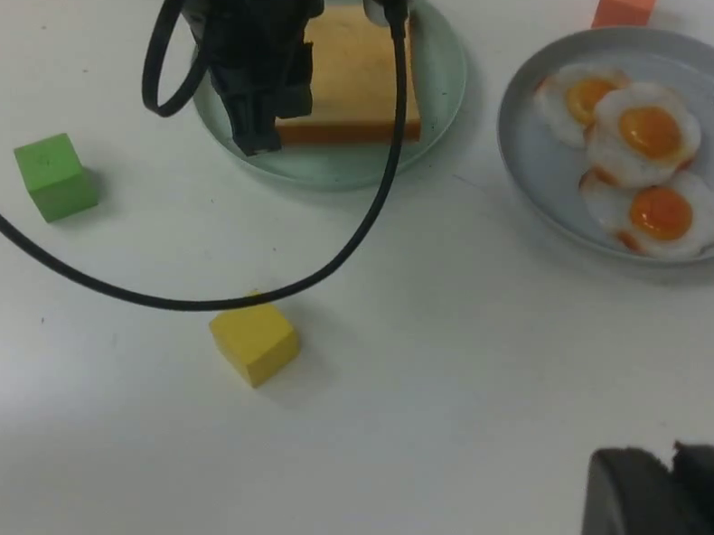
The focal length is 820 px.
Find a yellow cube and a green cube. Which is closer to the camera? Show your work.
Yellow cube: at (255, 334), depth ≈ 46.0 cm
Green cube: at (58, 185), depth ≈ 50.8 cm
Comparison: 46.0 < 50.8
Answer: yellow cube
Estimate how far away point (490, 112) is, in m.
0.57
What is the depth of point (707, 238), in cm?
51.3
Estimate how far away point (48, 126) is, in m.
0.57
